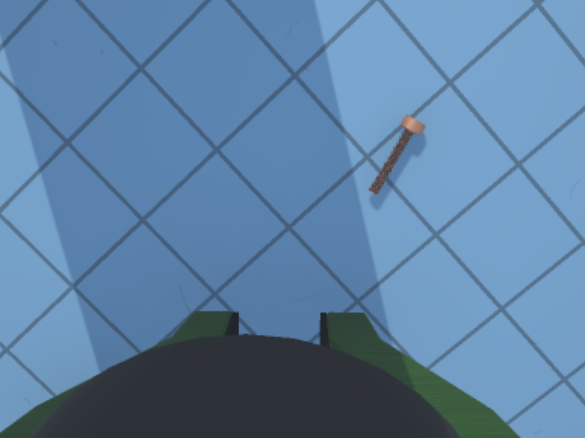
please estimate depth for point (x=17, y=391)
~171 mm
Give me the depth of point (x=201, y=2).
~151 mm
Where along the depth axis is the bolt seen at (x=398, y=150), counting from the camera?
~150 mm
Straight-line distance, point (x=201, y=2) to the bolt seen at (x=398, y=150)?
~59 mm
